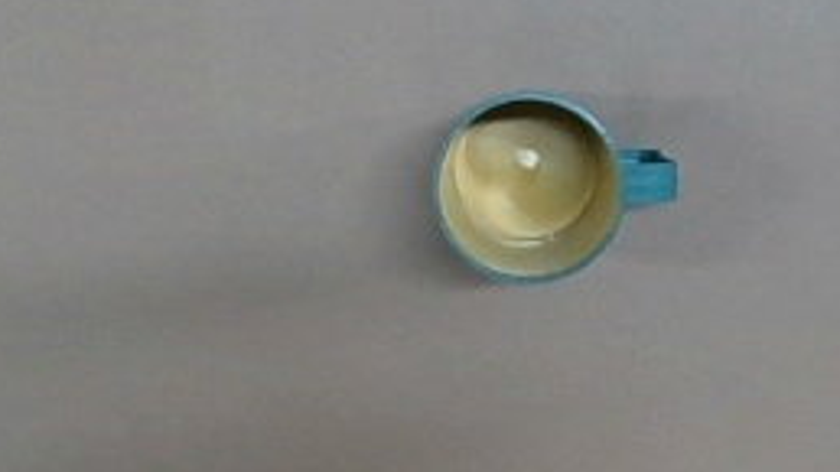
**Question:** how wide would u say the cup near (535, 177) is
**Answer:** I'd estimate 3.7 inches.

